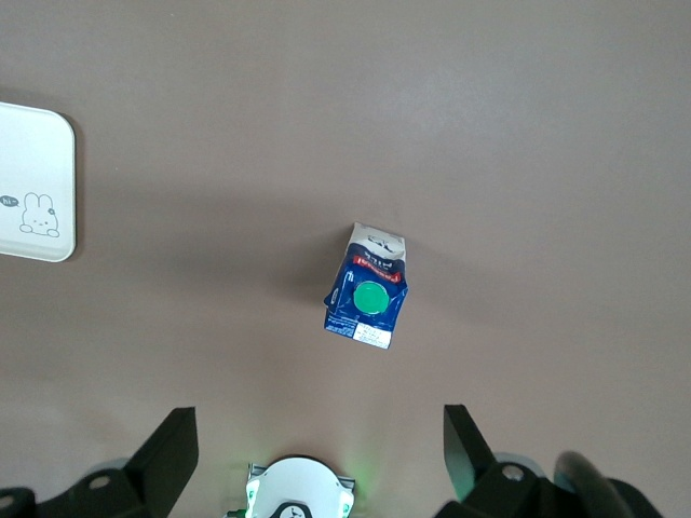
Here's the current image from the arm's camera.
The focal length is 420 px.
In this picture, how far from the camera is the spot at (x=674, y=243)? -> roughly 590 millimeters
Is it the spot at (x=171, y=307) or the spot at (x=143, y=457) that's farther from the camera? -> the spot at (x=171, y=307)
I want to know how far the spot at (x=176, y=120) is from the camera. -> roughly 577 millimeters
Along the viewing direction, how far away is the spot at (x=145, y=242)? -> roughly 626 millimeters
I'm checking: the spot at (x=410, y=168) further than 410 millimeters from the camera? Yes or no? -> yes
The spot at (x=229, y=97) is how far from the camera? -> roughly 566 millimeters
